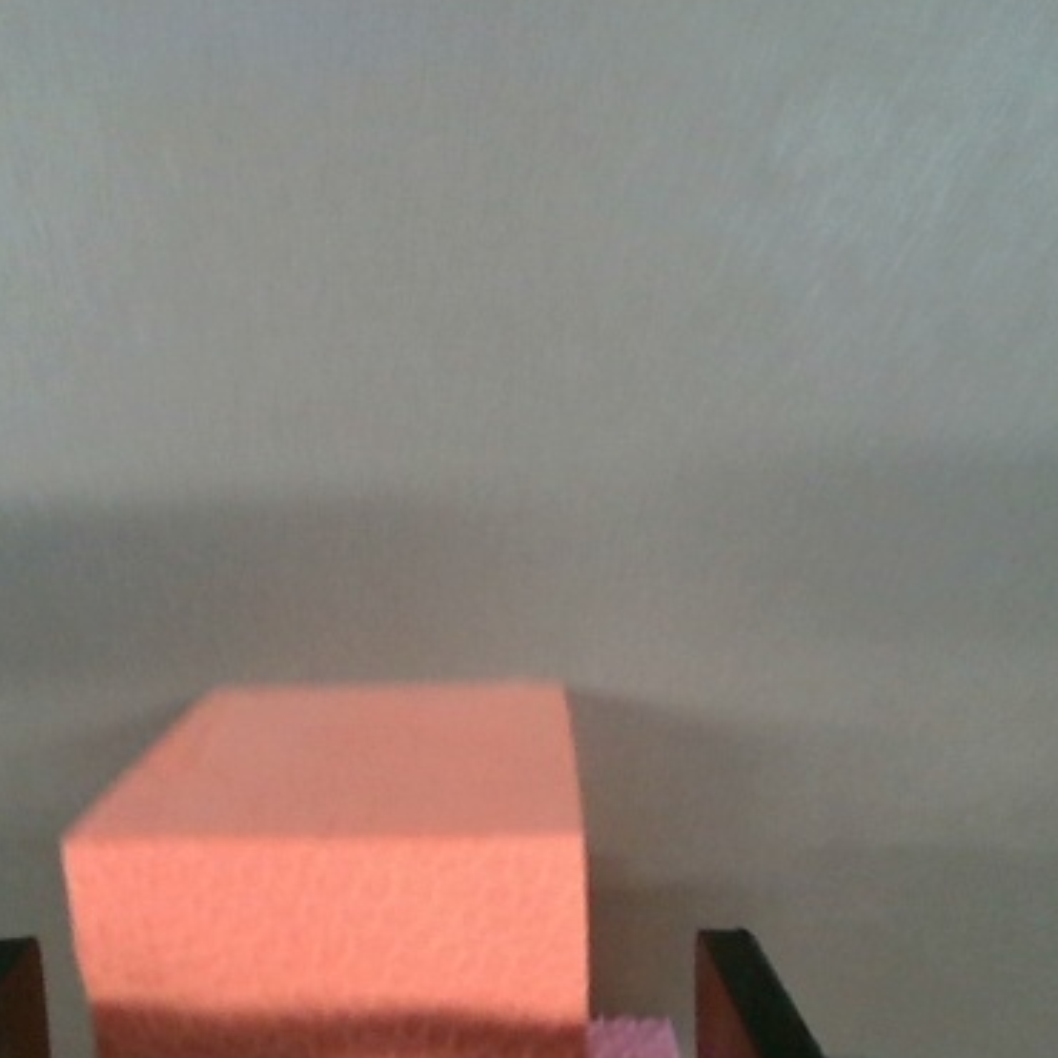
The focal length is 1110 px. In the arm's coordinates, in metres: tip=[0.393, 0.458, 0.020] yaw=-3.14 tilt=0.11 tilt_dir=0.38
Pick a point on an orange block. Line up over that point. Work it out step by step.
Orange block: at (330, 973)
Where the gripper would land: (374, 947)
Error right in the image ≈ 0.001 m
Error up in the image ≈ 0.017 m, ignoring height (the point only appears below the landing spot because of the viewpoint)
Image right, in the arm's axes = (cos(yaw), sin(yaw)) = (cos(-3.14), sin(-3.14)) = (-1.000, -0.002)
Image up, in the arm's axes = (-sin(yaw), cos(yaw)) = (0.002, -1.000)
Move = error right × image right + error up × image up = 0.001 × (-1.000, -0.002) + 0.017 × (0.002, -1.000) = (-0.001, -0.017) m
Target = tip + move = (0.393, 0.458) + (-0.001, -0.017) = (0.392, 0.441) m
Length of the move = √((-0.001)² + (-0.017)²) = 0.017 m
Lined up before the move (within 0.02 m)? 0.017 < 0.02, so yes
